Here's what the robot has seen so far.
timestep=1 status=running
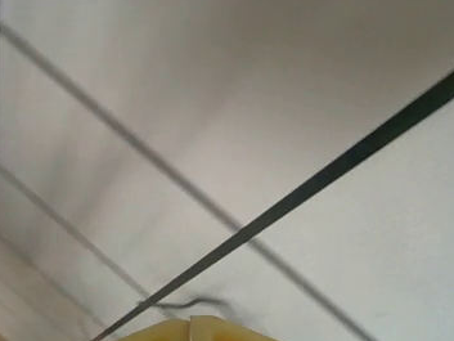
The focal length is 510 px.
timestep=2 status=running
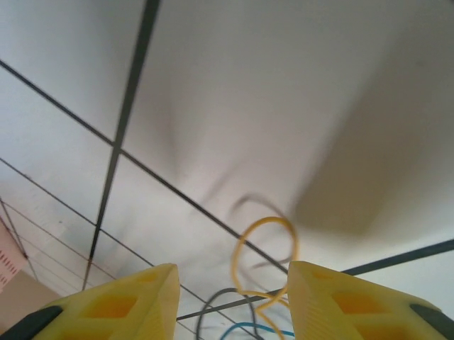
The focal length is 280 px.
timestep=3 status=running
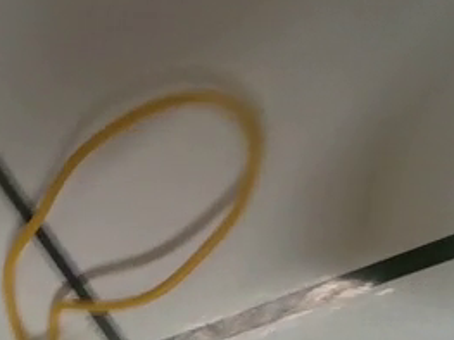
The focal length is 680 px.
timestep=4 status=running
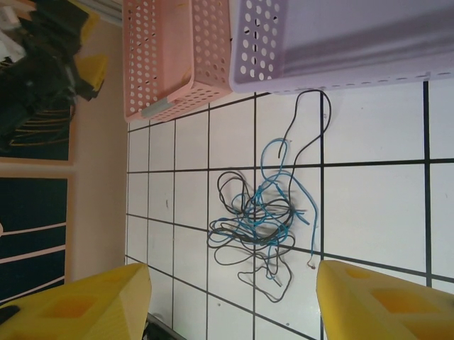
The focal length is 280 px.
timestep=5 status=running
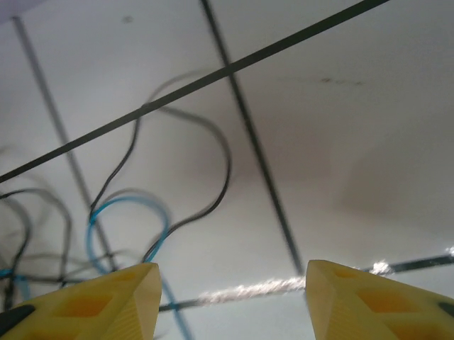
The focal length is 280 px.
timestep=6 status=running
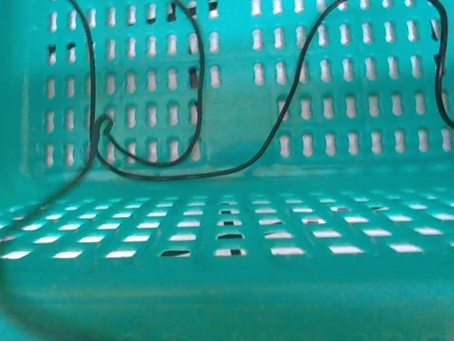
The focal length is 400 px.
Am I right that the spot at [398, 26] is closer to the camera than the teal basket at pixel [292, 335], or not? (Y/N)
N
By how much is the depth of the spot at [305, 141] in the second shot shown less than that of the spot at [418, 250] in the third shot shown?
37 mm
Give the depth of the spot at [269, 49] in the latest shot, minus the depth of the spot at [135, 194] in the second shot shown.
33 mm
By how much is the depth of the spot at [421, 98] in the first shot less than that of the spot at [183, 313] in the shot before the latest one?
56 mm
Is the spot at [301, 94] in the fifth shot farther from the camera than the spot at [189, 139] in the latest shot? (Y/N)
N
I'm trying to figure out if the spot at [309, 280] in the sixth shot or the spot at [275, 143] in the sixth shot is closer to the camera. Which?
The spot at [309, 280] in the sixth shot
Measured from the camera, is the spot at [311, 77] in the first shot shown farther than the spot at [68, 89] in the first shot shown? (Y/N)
N
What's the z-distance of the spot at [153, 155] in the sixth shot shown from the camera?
About 163 mm
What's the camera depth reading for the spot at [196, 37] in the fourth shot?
About 373 mm
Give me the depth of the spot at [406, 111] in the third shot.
About 103 mm
